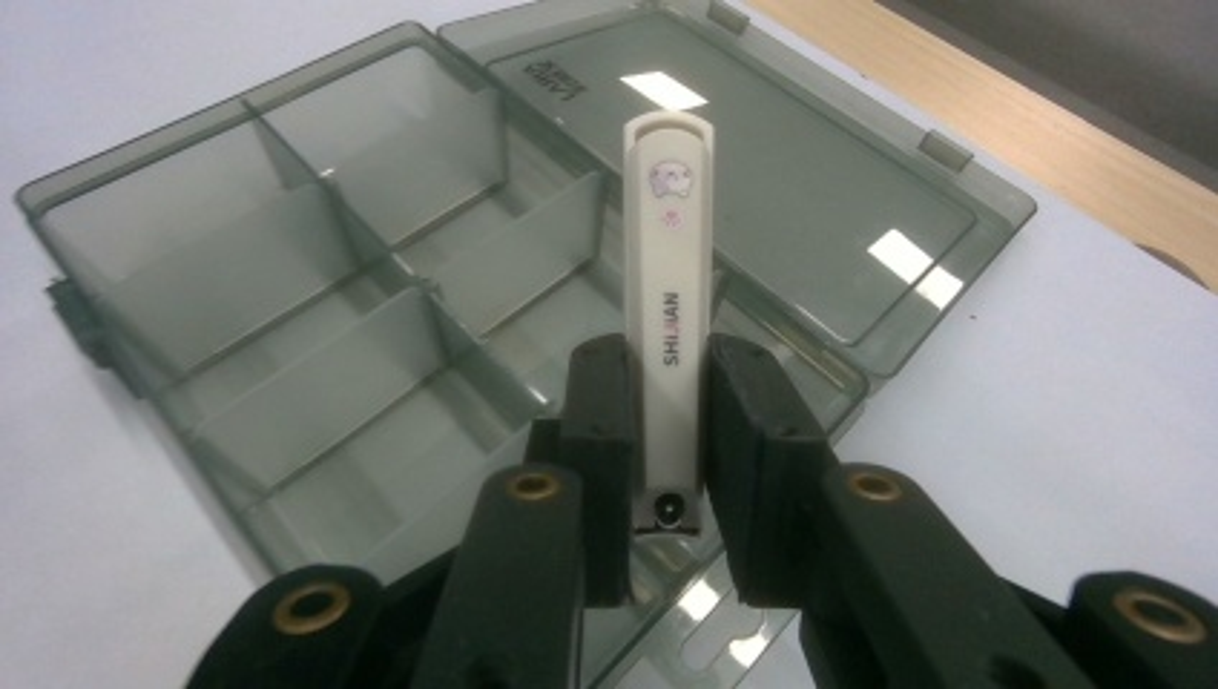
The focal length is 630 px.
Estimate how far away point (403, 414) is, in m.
0.184
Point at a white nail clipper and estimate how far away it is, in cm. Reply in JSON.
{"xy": [670, 136], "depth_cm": 8.6}
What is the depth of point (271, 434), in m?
0.154
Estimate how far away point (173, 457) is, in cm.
17.3
